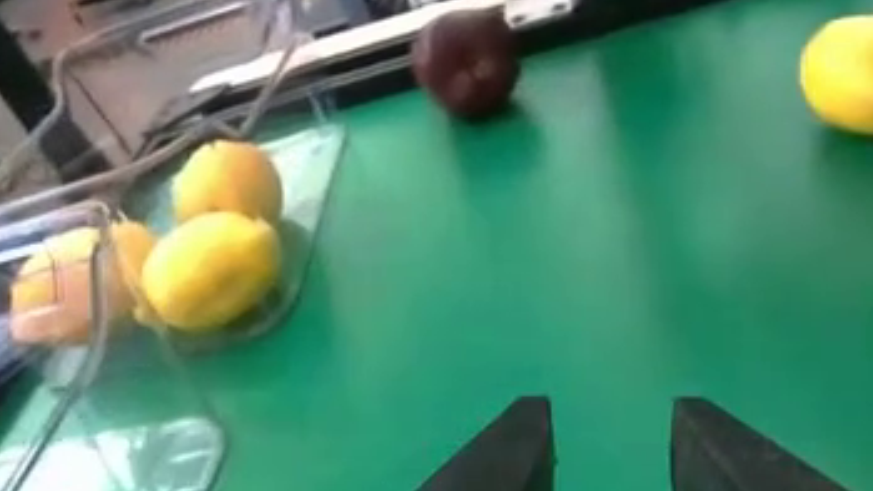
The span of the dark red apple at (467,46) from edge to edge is 64 millimetres.
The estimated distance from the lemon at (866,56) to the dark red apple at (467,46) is 230 millimetres.
